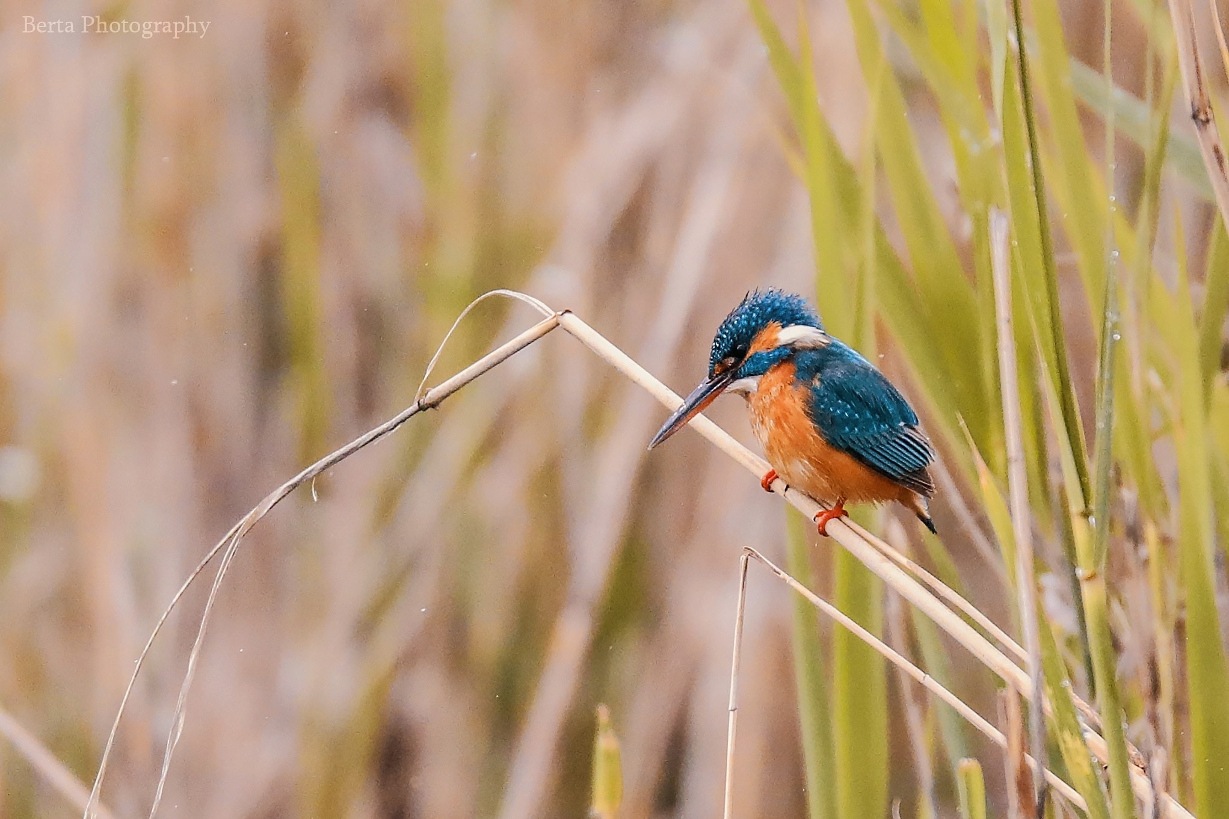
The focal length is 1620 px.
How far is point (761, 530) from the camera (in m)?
0.927
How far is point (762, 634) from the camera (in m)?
0.938
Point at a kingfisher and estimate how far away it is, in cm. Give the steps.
Location: (814, 409)
Endpoints: (718, 328), (934, 530)
Apparent size = sqrt((934 - 718)^2 + (530 - 328)^2) = 296 px
Real size ≈ 11.6 cm
Depth = focal length * real size / apparent size = 1620 * 11.6 / 296 = 63.5 cm
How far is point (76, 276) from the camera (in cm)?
93.7
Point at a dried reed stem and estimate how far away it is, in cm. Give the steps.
Location: (912, 671)
Endpoints: (745, 546), (1084, 802)
Apparent size = sqrt((1084 - 745)^2 + (802 - 546)^2) = 425 px
Real size ≈ 14.4 cm
Depth = focal length * real size / apparent size = 1620 * 14.4 / 425 = 54.9 cm
